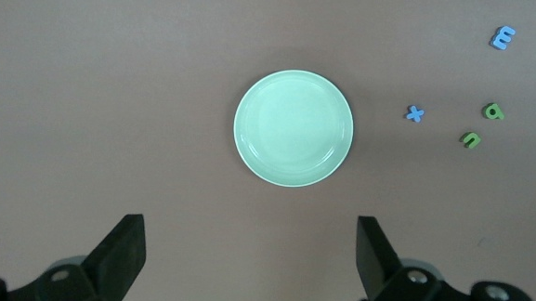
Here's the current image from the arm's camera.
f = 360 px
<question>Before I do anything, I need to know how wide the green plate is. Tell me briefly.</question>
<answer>Somewhere near 7.8 inches.</answer>
